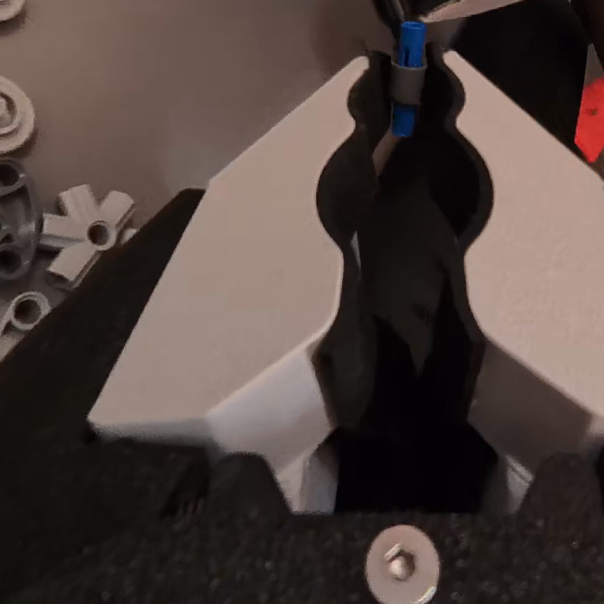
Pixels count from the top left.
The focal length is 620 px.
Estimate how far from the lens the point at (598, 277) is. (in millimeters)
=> 78 millimetres.
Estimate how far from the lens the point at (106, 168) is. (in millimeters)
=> 161 millimetres.
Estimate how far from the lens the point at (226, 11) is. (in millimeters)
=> 196 millimetres.
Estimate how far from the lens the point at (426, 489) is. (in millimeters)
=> 190 millimetres.
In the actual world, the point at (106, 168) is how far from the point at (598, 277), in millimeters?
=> 123 millimetres.
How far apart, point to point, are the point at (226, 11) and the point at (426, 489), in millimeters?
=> 158 millimetres.
